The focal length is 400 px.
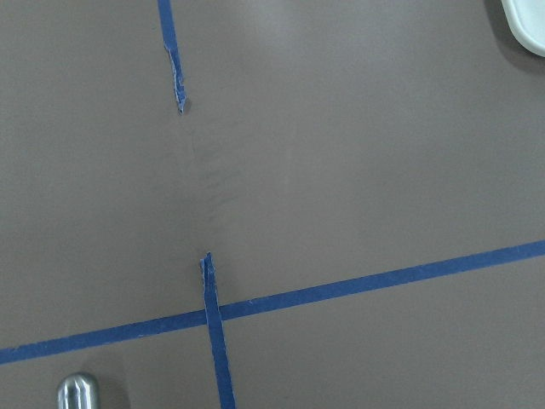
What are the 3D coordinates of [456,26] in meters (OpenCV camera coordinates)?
(0.141, -0.138, 0.303)

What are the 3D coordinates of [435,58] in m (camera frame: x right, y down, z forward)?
(0.123, -0.112, 0.298)

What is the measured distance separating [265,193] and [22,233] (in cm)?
17.2

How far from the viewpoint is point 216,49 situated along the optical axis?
30.2 centimetres

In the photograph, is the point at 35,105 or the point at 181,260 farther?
the point at 35,105

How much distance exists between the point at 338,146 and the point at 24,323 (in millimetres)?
247

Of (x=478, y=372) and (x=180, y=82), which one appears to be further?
(x=180, y=82)

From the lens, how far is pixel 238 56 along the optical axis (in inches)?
11.83

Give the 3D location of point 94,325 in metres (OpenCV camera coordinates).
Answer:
(-0.119, 0.079, 0.264)

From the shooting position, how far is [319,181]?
11.07 inches

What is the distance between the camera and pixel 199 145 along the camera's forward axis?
28.7cm

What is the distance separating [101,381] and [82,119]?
18.4 centimetres

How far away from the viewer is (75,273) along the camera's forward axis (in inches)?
10.66

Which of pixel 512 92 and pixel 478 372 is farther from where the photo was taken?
pixel 512 92

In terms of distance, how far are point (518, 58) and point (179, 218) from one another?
0.914 feet

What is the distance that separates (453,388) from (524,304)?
74 millimetres

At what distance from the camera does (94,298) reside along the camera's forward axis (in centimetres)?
26.7

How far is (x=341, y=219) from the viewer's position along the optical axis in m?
0.276

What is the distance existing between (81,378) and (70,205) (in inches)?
4.58

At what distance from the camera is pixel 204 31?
0.305 metres

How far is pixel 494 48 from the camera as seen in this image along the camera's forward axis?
299 millimetres
